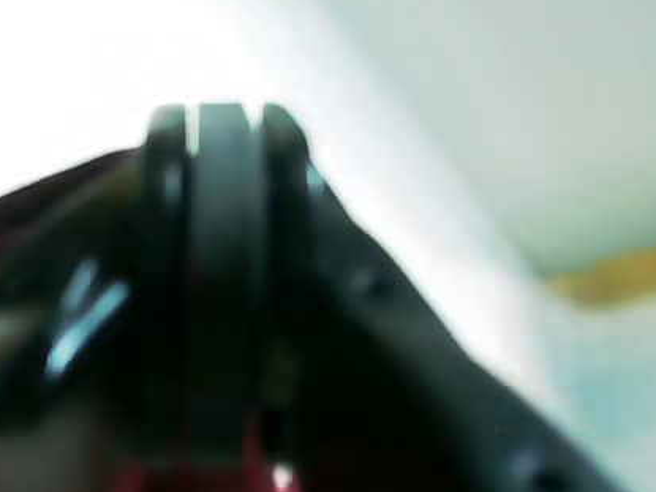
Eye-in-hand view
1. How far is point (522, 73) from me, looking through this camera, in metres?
Maybe 0.737 metres.
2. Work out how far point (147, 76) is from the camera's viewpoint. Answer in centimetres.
Point (147, 76) sits about 49.3 centimetres away.
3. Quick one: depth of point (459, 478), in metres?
The depth is 0.066 metres.
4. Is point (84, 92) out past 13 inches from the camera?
Yes
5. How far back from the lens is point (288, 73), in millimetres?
618 millimetres.
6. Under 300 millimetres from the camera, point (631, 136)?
No
